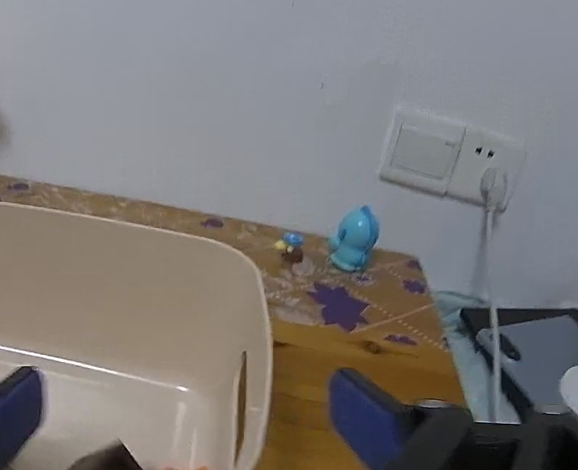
What's the range from the camera to the spot at pixel [248, 215]?
Around 0.665 metres.
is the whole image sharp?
no, it's a bit soft overall and the dark parts along the bottom edge are quite blurry.
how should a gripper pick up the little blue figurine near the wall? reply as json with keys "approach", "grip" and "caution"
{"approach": "come in from above, keeping clear of the wall behind it", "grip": "close gently around the sides of its body", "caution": "don't knock the tiny figure standing next to it"}
ok so the spot at pixel [550, 174] and the beige plastic bin at [25, 240], which one is further away from the camera in this shot
The spot at pixel [550, 174].
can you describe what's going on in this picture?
a big open off-white container sits on a wooden surface partly covered with a brown patterned mat that has purple leaf or star shapes. behind it, a blue figurine and a much smaller figure stand near a plain pale wall. on the right there's a wall switch and a socket with a white cable plugged in, and dark blurry gripper parts show along the bottom.
